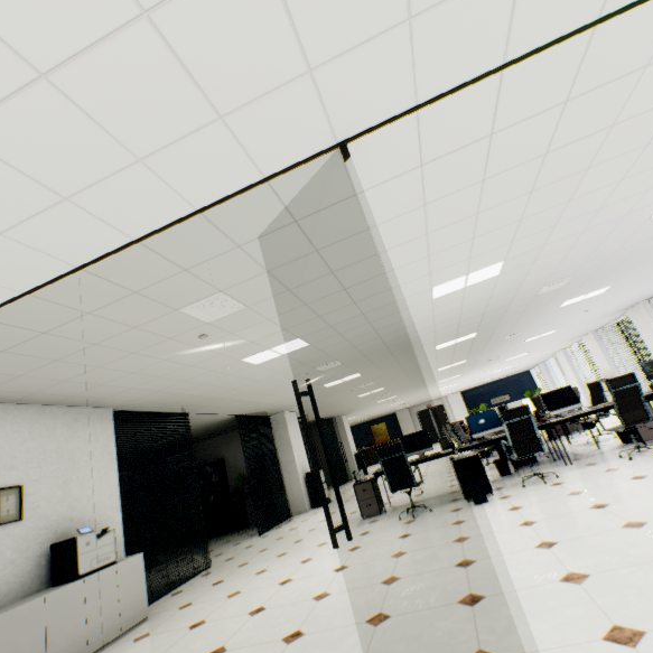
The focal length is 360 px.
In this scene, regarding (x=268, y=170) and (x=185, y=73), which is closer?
(x=185, y=73)

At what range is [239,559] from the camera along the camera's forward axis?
6708mm

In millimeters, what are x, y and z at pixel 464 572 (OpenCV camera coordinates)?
(1241, 2215, 3145)

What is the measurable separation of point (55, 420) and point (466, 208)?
5839 mm

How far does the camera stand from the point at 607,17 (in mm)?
1882

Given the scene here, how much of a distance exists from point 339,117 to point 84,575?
545 centimetres

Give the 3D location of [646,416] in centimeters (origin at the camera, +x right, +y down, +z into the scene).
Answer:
(480, 134, 520)

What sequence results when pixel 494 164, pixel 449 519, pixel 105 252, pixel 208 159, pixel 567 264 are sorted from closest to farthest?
1. pixel 208 159
2. pixel 105 252
3. pixel 494 164
4. pixel 449 519
5. pixel 567 264

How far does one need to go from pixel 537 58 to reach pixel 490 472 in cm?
778

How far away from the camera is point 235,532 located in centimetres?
1068

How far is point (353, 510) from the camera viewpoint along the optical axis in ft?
27.1

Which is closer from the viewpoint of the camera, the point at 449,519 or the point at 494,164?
the point at 494,164

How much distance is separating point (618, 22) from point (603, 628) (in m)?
3.33

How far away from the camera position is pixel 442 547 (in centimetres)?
397

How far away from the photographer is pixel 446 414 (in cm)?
2643

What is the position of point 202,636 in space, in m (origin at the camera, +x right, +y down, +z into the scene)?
(-1.24, 3.10, 3.57)

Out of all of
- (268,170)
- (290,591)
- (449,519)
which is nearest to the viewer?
(268,170)

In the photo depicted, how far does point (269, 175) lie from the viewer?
7.50 ft

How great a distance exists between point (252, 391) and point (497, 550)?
17.7ft

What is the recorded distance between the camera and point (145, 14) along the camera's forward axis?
1.40m

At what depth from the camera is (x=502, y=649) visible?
200cm

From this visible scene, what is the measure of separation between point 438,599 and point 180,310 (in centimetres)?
339

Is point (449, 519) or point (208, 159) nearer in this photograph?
point (208, 159)
